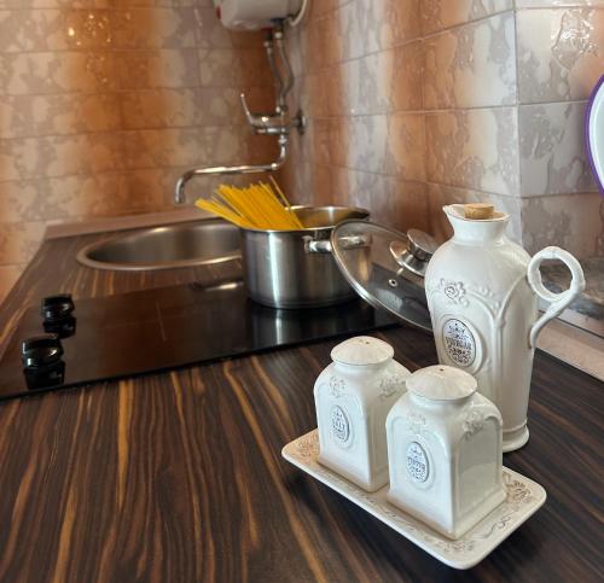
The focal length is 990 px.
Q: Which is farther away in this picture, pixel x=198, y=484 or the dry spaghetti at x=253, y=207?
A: The dry spaghetti at x=253, y=207 is farther.
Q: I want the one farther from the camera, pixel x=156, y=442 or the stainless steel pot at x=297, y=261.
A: I'd go with the stainless steel pot at x=297, y=261.
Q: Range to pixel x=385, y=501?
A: Pixel x=385, y=501 sits about 0.98 m away.
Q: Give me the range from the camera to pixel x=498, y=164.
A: I'd say 1.34 m.
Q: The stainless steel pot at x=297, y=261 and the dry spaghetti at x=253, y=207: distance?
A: They're about 0.14 m apart.
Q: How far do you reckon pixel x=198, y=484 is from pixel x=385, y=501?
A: Roughly 0.21 m in a straight line.
